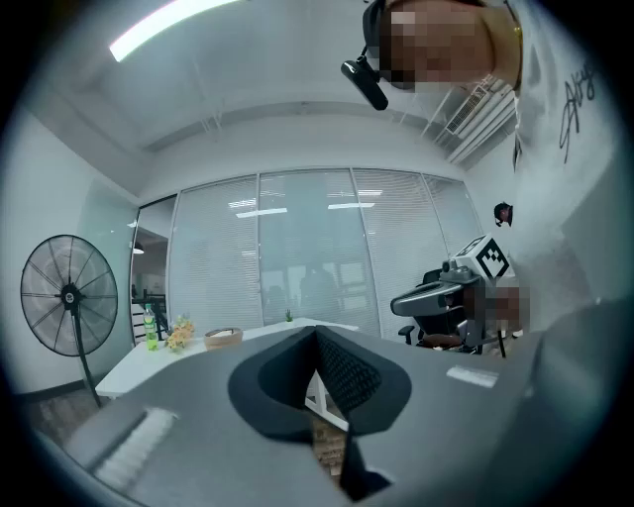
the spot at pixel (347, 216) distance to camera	1.52 metres
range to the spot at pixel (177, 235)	1.36 metres
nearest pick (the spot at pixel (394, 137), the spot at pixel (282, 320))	The spot at pixel (282, 320)
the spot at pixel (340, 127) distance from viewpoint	1.79 metres
